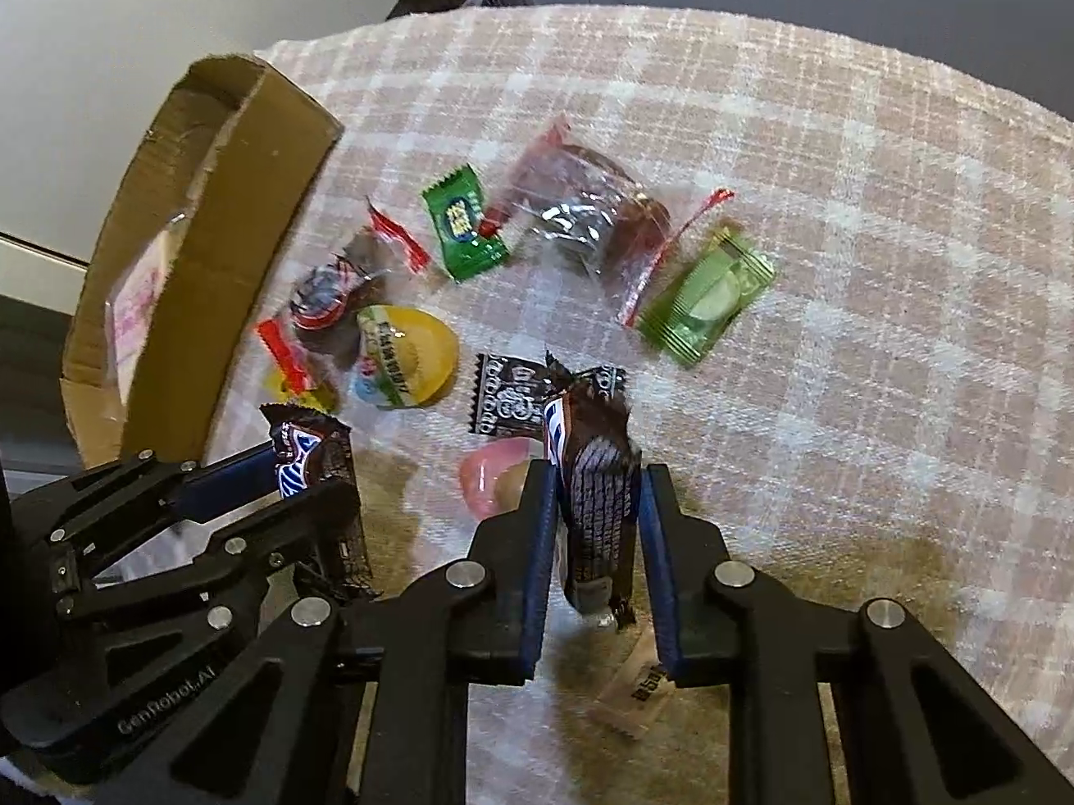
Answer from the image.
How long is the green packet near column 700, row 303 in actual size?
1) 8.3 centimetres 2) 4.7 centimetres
2)
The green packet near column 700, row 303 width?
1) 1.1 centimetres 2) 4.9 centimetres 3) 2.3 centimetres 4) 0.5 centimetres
3)
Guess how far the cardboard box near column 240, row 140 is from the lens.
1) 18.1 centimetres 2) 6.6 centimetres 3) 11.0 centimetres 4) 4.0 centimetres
1)
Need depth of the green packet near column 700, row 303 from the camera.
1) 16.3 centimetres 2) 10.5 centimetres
1)
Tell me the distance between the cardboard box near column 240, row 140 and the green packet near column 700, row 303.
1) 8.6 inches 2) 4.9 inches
1)
